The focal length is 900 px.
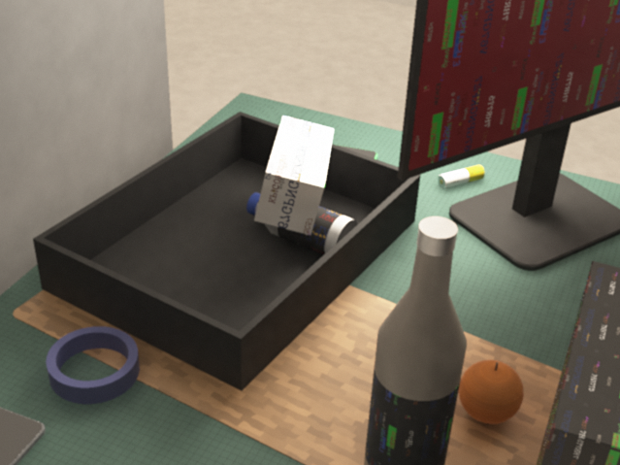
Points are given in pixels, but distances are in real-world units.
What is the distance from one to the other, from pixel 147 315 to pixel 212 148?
0.36 meters

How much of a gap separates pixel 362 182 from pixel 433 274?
556 millimetres

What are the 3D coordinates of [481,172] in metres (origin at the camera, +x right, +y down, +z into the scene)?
(0.254, -0.089, 1.325)

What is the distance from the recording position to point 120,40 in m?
1.44

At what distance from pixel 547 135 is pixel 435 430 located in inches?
21.23

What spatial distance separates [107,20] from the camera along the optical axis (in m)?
1.40

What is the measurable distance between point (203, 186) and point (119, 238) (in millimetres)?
166

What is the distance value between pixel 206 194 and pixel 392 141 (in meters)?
0.33

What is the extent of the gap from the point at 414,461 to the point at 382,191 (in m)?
0.51

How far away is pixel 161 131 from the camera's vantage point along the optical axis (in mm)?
1638

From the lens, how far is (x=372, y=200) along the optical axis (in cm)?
125.3

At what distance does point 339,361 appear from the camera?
3.288ft

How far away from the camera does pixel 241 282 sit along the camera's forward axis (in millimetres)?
1109

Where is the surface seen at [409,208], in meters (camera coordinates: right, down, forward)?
(0.134, -0.033, 1.204)

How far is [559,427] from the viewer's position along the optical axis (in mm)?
558

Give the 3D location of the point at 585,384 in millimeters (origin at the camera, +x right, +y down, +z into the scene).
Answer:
(183, 101, 590)

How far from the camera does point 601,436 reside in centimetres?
55.3

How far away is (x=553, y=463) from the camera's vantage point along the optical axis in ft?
1.88
